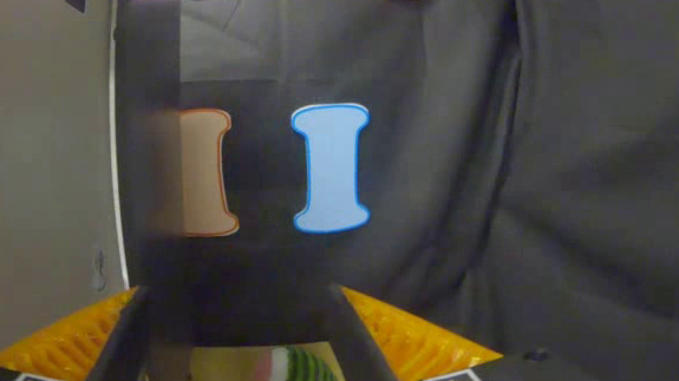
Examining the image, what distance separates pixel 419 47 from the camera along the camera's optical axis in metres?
0.784

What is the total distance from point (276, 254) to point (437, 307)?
0.458m

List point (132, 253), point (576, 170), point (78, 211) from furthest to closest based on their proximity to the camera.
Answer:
point (576, 170) > point (132, 253) > point (78, 211)

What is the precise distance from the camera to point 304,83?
75.5 centimetres

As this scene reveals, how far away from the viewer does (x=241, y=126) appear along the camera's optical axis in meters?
0.753

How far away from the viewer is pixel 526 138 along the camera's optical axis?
0.789 metres

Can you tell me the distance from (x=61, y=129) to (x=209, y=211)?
567 millimetres

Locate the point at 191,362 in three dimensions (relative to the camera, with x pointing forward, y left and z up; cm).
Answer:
(74.2, 29.7, -45.5)

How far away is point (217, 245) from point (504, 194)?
665 mm

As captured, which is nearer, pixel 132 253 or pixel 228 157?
pixel 132 253

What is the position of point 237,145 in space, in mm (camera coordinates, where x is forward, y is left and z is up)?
(762, 205, 104)

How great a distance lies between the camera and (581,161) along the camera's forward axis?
636 millimetres

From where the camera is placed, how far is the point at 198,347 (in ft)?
2.669

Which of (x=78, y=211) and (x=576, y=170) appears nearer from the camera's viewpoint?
(x=78, y=211)

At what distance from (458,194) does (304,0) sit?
1.950 feet

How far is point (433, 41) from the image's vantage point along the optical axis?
783 millimetres

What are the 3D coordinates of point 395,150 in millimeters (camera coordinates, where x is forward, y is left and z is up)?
(829, -122, 96)

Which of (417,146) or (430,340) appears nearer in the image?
(430,340)

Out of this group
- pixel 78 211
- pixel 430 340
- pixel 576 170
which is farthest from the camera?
pixel 576 170

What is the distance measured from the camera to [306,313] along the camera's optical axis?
0.890m

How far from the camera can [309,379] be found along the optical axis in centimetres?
61.7

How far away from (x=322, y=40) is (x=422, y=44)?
224 millimetres

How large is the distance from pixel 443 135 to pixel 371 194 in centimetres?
21.3
